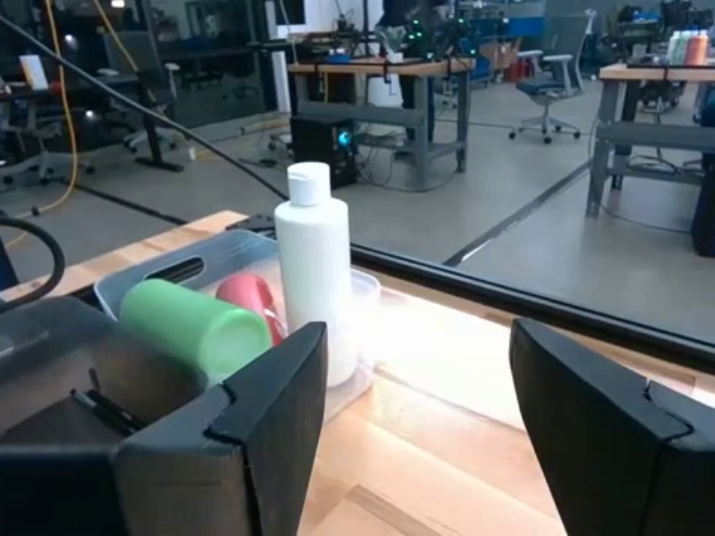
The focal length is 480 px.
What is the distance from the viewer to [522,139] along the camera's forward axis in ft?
15.018

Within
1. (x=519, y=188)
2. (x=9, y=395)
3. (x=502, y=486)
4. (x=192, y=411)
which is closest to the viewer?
(x=192, y=411)

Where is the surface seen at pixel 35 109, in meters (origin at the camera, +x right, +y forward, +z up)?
(-2.418, 3.726, 1.194)

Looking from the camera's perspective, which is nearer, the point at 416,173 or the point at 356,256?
the point at 356,256

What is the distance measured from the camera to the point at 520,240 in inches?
103.37

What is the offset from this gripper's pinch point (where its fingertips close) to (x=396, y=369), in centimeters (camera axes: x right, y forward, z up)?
(1.6, 28.1, -6.4)

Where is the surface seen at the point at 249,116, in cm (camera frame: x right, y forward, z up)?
(-115.3, 525.9, 163.1)

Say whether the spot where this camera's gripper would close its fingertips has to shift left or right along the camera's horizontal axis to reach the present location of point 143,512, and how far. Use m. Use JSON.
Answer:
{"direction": "left", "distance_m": 0.033}

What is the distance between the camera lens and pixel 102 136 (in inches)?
167.93

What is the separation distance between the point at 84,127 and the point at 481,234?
3473 mm

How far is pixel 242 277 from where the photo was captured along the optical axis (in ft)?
1.409

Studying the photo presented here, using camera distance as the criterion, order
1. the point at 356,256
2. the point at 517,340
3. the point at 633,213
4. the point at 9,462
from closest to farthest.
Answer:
the point at 9,462
the point at 517,340
the point at 356,256
the point at 633,213

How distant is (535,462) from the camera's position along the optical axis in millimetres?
299

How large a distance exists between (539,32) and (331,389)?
17.409ft

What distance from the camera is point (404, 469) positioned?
0.303 metres

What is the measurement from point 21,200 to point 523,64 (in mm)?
4647

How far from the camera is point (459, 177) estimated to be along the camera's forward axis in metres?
3.665

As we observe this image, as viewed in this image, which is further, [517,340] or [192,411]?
[517,340]

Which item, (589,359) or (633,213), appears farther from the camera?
(633,213)

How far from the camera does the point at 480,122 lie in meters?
5.083

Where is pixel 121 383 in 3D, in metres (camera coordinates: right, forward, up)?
(-0.169, 0.357, -0.083)

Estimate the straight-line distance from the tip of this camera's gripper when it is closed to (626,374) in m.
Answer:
0.042

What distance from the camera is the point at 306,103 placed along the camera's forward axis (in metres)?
3.571

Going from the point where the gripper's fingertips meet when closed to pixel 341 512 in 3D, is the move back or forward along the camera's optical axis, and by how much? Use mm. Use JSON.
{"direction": "forward", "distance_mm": 171}

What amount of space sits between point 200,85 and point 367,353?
16.576 ft

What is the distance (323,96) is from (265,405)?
3.793m

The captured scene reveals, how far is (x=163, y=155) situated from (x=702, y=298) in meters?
4.215
